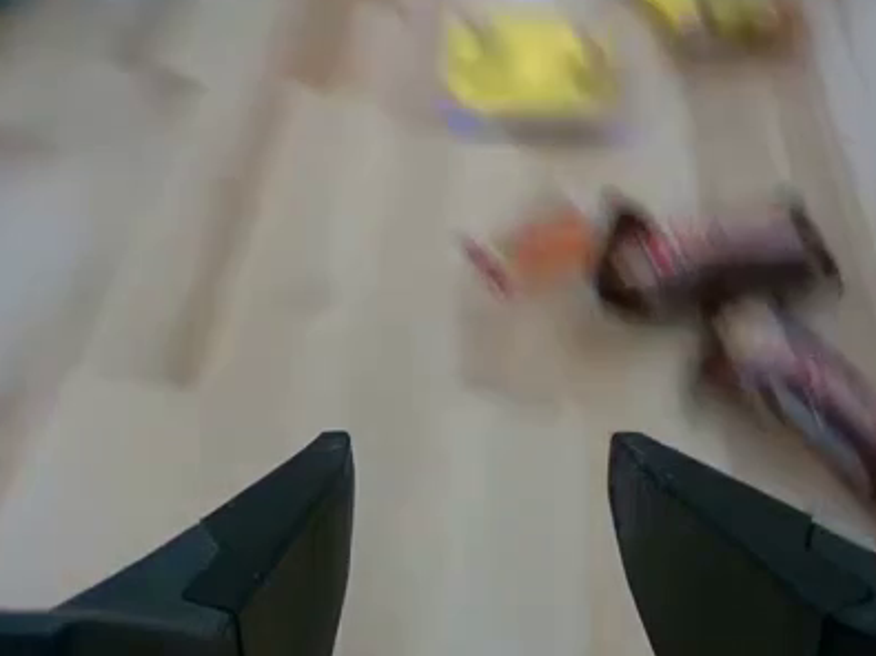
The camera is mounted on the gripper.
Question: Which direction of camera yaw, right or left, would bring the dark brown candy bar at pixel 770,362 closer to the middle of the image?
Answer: Right

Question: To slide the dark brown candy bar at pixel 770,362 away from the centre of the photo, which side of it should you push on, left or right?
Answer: Left

